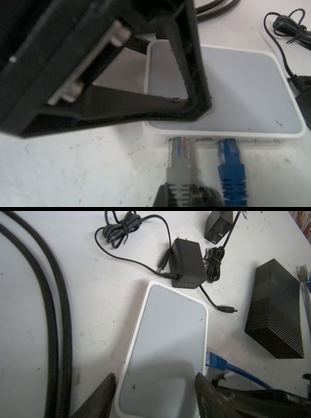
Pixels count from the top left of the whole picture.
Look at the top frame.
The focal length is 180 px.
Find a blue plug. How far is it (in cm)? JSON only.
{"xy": [229, 155], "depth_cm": 10.1}
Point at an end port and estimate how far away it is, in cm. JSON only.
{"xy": [178, 139], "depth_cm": 10.1}
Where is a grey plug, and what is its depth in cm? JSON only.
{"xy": [179, 155], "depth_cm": 9.6}
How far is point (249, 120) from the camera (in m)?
0.109
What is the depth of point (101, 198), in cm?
9.4
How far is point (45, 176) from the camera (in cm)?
9.5
